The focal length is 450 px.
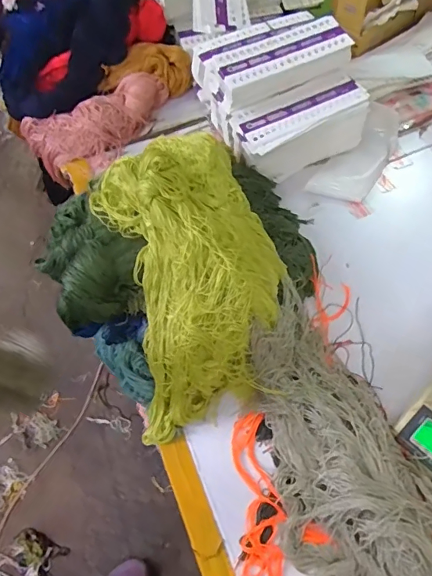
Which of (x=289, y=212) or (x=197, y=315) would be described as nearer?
(x=197, y=315)

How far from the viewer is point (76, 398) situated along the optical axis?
1310 mm

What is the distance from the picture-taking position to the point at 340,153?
90.5 centimetres

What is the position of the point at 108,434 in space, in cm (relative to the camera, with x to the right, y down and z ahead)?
(-29.8, 40.7, 126.2)

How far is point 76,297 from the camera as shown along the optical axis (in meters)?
0.633

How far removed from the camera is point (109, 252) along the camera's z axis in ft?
2.118

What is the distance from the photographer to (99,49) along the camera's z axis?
907mm

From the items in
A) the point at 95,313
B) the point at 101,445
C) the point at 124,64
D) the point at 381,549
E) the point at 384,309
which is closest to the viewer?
the point at 381,549

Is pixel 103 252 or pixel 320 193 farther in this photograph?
pixel 320 193

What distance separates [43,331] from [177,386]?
0.964 meters

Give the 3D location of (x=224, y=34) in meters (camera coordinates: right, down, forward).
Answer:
(0.016, -0.496, 0.887)

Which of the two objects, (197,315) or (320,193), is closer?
(197,315)

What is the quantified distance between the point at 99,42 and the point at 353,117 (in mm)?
521

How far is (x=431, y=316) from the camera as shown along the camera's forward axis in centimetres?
74.4

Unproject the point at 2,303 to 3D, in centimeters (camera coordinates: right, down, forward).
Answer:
(-67.3, 4.8, 142.6)

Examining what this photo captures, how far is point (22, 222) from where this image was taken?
166.7cm

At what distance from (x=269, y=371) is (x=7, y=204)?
1.307 meters

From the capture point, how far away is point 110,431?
126.2cm

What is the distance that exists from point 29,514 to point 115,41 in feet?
3.843

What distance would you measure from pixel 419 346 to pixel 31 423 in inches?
41.38

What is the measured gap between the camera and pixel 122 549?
118.9 cm

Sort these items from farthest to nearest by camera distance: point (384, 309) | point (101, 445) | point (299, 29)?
1. point (101, 445)
2. point (299, 29)
3. point (384, 309)

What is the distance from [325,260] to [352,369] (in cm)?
20.1
